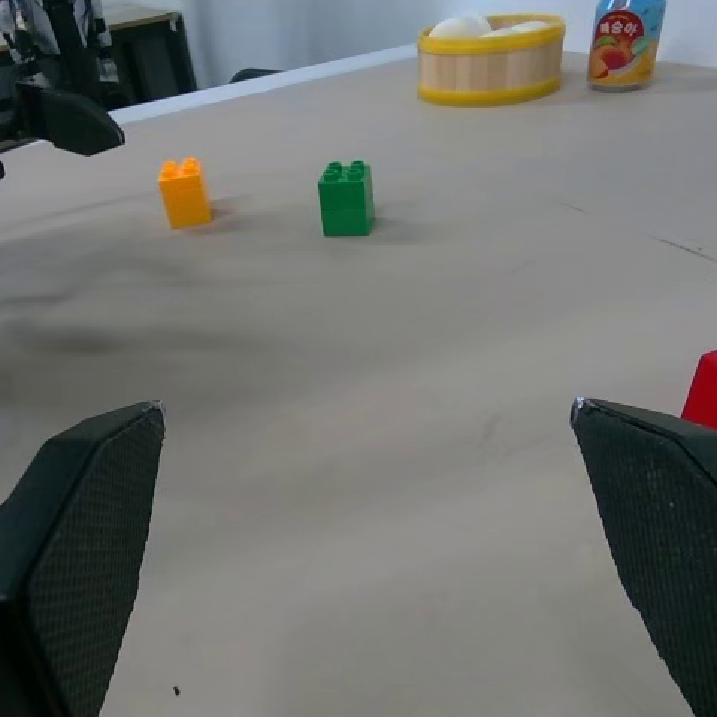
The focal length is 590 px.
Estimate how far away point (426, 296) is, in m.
0.315
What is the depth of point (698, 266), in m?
0.306
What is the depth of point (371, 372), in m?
0.268
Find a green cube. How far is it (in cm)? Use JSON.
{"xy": [348, 196], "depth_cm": 37.4}
